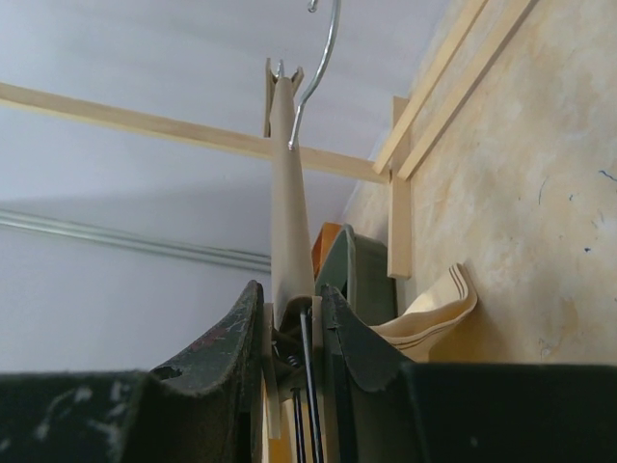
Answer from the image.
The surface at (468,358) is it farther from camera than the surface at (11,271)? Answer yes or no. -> no
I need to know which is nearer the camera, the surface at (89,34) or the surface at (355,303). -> the surface at (355,303)
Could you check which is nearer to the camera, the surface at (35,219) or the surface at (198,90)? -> the surface at (198,90)
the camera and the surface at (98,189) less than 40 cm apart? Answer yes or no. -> no
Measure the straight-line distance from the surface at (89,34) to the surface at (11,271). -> approximately 58.2 cm
